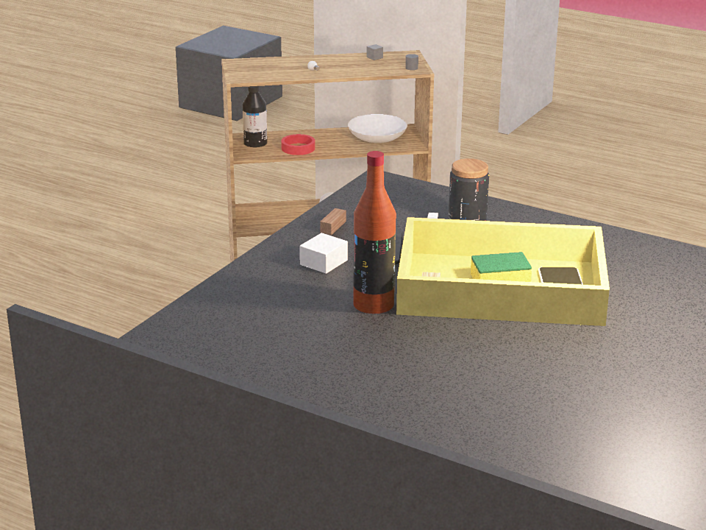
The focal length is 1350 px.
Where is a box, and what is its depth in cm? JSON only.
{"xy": [323, 252], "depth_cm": 260.4}
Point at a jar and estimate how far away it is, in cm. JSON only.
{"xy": [468, 190], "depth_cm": 272.8}
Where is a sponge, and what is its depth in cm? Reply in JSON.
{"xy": [501, 267], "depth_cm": 255.0}
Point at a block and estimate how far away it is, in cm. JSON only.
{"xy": [332, 221], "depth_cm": 276.6}
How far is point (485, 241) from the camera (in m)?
2.662
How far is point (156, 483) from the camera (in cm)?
211.9
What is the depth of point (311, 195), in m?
5.006
